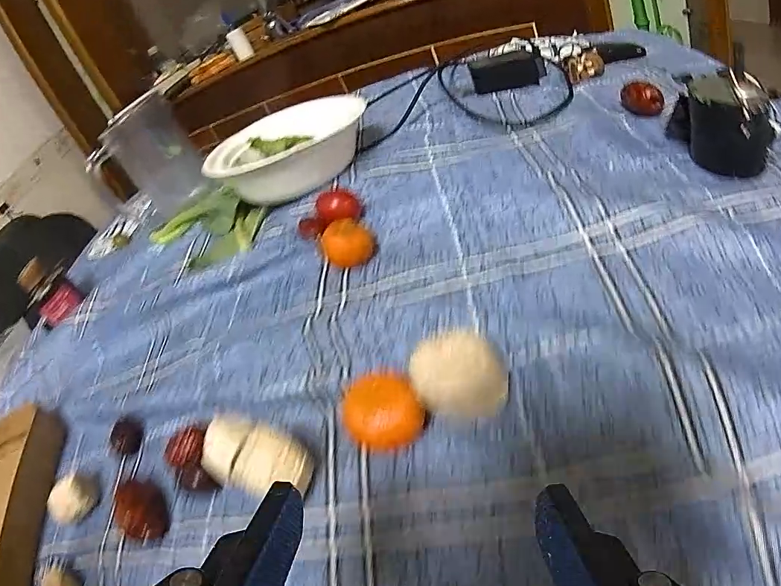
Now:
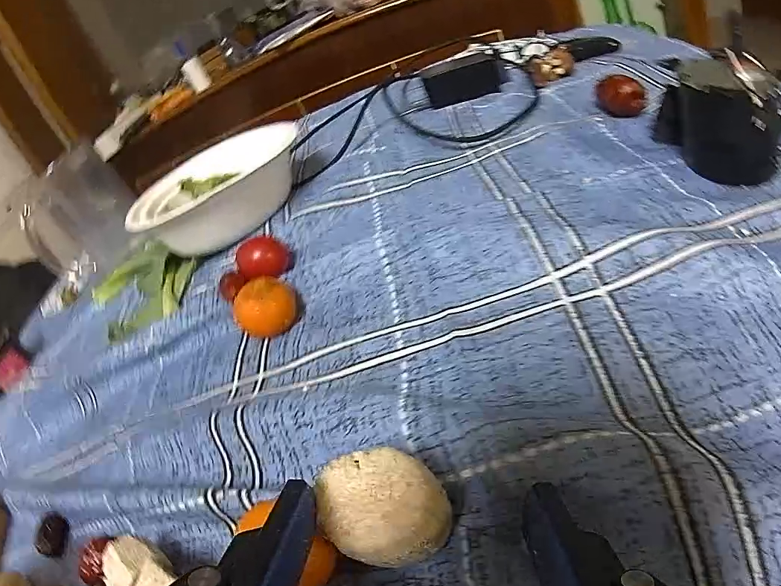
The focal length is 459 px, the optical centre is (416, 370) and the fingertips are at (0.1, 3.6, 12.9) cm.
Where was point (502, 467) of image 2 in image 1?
[548, 356]
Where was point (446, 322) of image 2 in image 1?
[501, 259]
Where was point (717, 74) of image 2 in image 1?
[718, 90]
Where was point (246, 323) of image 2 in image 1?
[332, 254]
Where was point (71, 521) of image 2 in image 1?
[149, 421]
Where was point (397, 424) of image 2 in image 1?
[467, 325]
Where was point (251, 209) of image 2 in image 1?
[321, 168]
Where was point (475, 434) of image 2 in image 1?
[527, 333]
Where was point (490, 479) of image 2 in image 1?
[539, 363]
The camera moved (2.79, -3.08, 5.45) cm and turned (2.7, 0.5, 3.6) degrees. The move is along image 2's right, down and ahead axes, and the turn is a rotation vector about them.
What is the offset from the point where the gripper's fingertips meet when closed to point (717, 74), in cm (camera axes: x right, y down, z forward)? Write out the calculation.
Match in image 1: (718, 90)
Lens distortion: too large to triangulate
Depth ≈ 15.2 cm
Right of the camera ≈ 14.7 cm
Down from the camera ≈ -14.5 cm
Offset = (right, down, depth) − fingertips = (14.7, -14.5, 15.2) − (0.1, 3.6, 12.9) = (14.6, -18.1, 2.3) cm
Between the fingers? no
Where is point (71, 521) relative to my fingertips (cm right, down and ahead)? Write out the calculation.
Match in image 1: (149, 421)
Lens distortion: too large to triangulate
Depth ≈ 20.1 cm
Right of the camera ≈ -20.2 cm
Down from the camera ≈ 8.8 cm
Offset = (right, down, depth) − fingertips = (-20.2, 8.8, 20.1) − (0.1, 3.6, 12.9) = (-20.3, 5.2, 7.2) cm
Between the fingers? no
